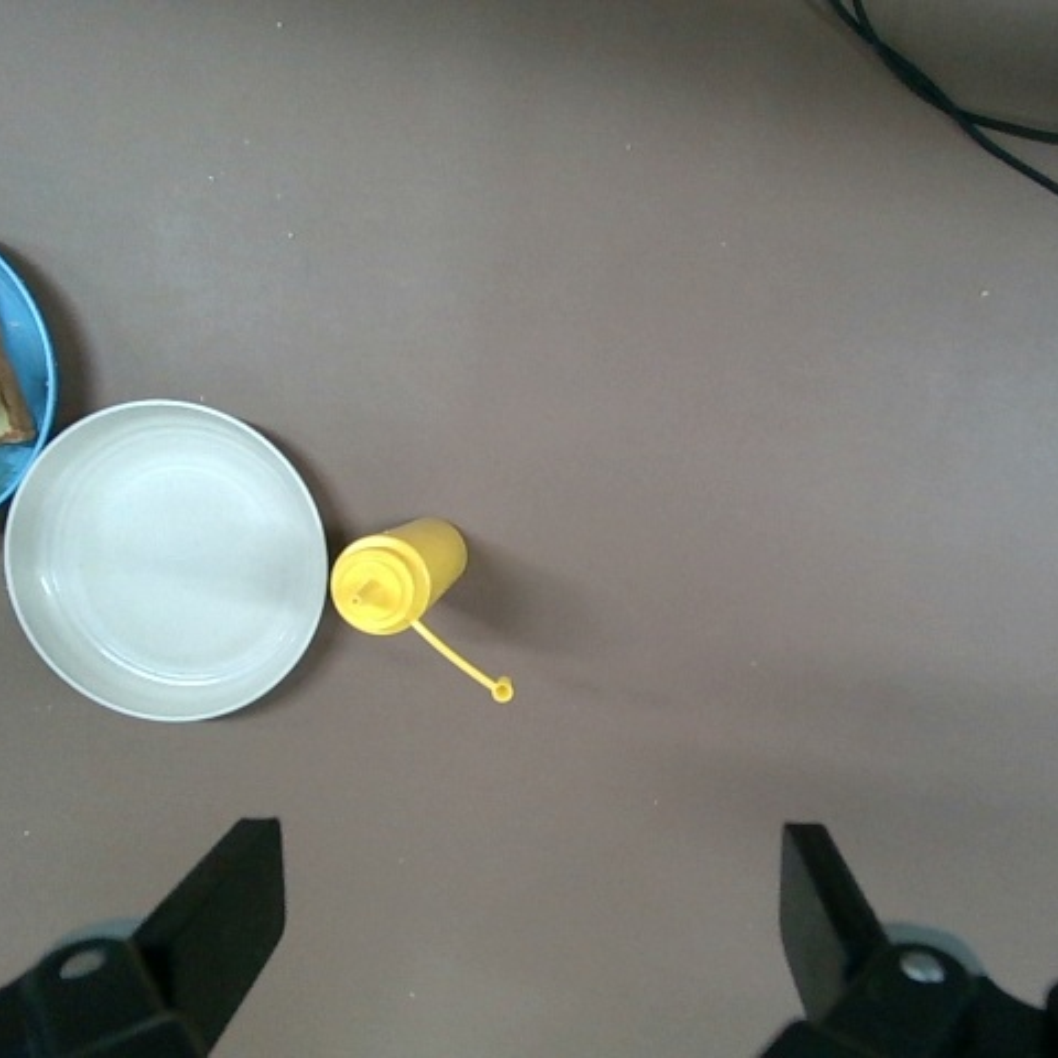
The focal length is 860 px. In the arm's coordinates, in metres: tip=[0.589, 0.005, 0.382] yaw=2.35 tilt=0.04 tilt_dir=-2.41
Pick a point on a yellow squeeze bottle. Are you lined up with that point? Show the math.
Yellow squeeze bottle: pixel (393, 574)
Where the gripper would land: (572, 582)
Error right in the picture ≈ -0.081 m
Error up in the picture ≈ 0.024 m
Picture right, in the arm's axes = (cos(yaw), sin(yaw)) = (cos(2.35), sin(2.35)) = (-0.703, 0.711)
Picture up, in the arm's axes = (-sin(yaw), cos(yaw)) = (-0.711, -0.703)
Move = error right × picture right + error up × picture up = -0.081 × (-0.703, 0.711) + 0.024 × (-0.711, -0.703) = (0.040, -0.074) m
Target = tip + move = (0.589, 0.005) + (0.040, -0.074) = (0.629, -0.069) m
Distance to move = √(0.040² + (-0.074)²) = 0.084 m
Lined up (within 0.02 m)? 0.084 ≥ 0.02, so no
